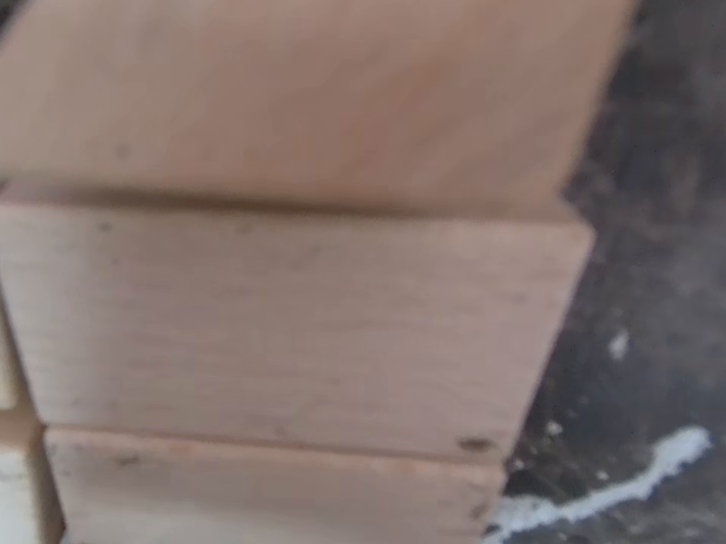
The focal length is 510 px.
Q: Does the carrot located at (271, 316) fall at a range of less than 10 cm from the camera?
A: Yes.
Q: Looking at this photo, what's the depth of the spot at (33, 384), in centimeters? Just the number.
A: 5
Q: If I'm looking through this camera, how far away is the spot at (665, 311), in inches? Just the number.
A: 3
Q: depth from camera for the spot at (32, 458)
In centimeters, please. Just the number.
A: 6
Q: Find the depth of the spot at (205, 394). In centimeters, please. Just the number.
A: 6
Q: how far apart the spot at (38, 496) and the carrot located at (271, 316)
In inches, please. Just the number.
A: 2
